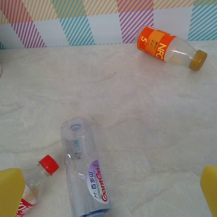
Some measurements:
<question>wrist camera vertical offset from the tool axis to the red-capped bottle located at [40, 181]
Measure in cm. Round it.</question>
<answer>18 down</answer>
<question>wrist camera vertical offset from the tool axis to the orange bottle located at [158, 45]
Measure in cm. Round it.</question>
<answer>3 up</answer>
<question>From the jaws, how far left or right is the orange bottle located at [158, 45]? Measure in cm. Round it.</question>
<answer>11 to the right</answer>
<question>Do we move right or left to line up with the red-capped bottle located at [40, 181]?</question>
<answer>left</answer>
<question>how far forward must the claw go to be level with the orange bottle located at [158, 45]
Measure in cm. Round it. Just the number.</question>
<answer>34</answer>
